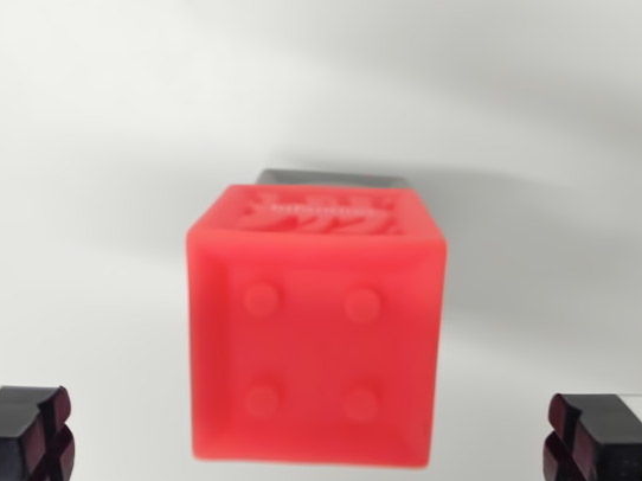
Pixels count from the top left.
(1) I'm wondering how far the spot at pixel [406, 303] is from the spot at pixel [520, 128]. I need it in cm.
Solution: Roughly 12.0cm in a straight line.
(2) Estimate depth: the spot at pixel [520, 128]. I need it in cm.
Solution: 21.9cm.
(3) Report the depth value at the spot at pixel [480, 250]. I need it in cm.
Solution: Depth: 23.2cm.
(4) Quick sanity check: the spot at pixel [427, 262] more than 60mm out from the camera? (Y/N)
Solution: Y
